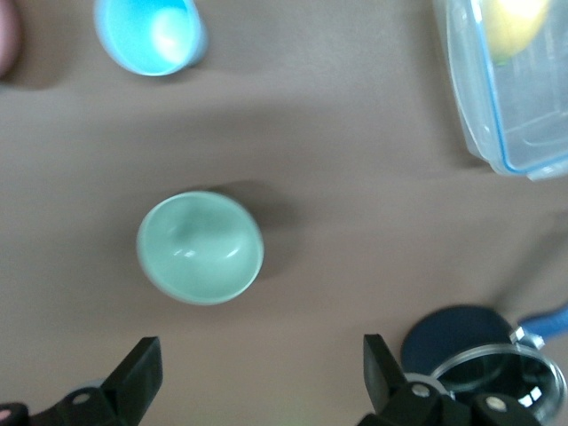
distance from camera to the plastic box seen at (x=507, y=89)?
=> 0.346 m
distance from camera to the spot at (x=50, y=187)?
=> 0.407 m
distance from camera to the green bowl seen at (x=201, y=246)?
=> 0.419 m
distance from camera to the spot at (x=162, y=35)?
=> 0.345 m
distance from camera to the spot at (x=112, y=115)?
=> 0.377 m
distance from camera to the spot at (x=86, y=351)?
=> 0.495 m
Is the spot at (x=212, y=122) in excess of 0.2 m from the lens? Yes or no?
=> yes
What depth would a depth sensor at the camera report for the spot at (x=335, y=213)?
=> 0.416 m
